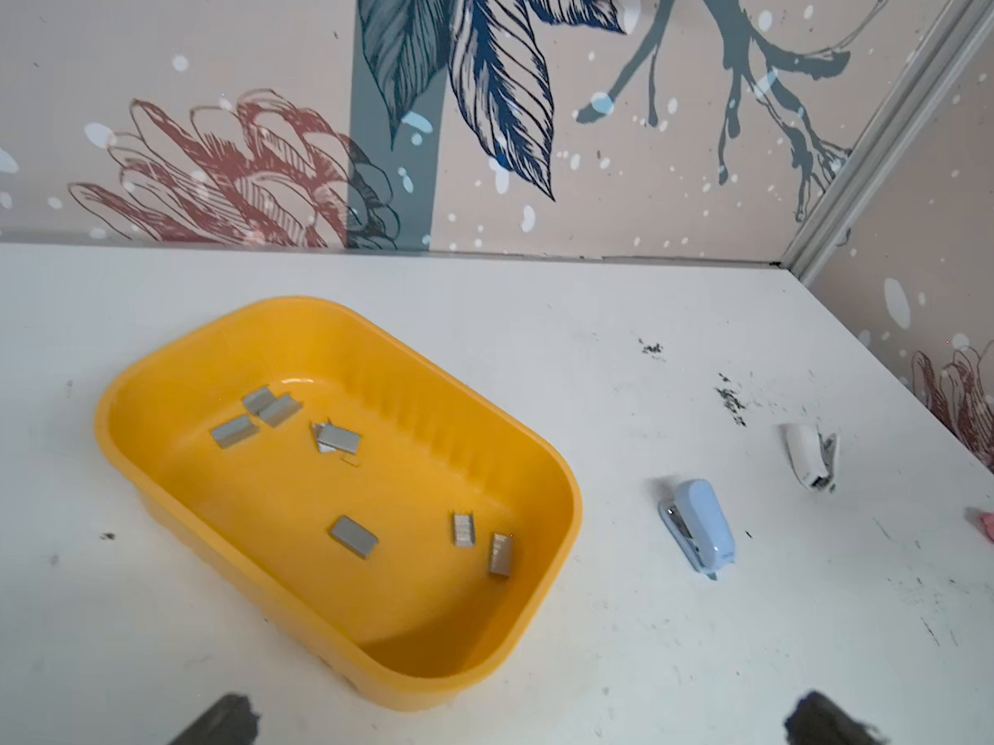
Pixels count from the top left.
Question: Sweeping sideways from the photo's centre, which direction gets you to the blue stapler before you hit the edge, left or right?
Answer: right

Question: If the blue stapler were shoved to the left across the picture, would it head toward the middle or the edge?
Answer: the middle

